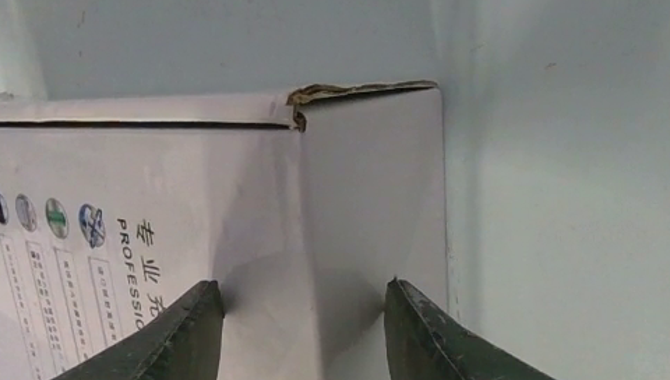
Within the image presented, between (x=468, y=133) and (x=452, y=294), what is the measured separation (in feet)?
0.159

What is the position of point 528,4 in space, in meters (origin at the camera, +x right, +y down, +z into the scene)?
(0.047, -0.045, 0.150)

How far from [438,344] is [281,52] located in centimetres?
12.7

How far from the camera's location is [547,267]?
0.528ft

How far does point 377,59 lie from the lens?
17.8 cm

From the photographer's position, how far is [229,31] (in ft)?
0.691

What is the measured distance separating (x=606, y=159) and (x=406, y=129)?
0.158 feet

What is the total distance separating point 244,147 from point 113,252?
65 mm

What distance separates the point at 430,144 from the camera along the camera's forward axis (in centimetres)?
16.5

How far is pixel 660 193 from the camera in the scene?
0.465 ft

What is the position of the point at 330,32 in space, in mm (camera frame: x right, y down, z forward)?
(-2, -48, 186)

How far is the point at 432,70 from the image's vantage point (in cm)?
16.9

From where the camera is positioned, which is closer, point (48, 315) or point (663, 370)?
point (663, 370)

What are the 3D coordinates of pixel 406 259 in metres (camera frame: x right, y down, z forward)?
(0.019, 0.018, 0.158)

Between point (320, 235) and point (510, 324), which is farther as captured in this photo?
point (510, 324)

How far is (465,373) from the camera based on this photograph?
0.282 feet

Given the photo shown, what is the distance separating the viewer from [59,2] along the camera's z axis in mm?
268

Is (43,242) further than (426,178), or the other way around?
(43,242)

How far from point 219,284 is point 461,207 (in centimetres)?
7.2

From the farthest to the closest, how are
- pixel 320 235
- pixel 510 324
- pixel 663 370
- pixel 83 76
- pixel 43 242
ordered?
pixel 83 76 > pixel 43 242 > pixel 510 324 > pixel 663 370 > pixel 320 235

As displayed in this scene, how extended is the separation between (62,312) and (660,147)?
184 mm

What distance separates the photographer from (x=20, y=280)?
0.212 m

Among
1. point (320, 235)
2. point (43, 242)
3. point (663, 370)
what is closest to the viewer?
point (320, 235)
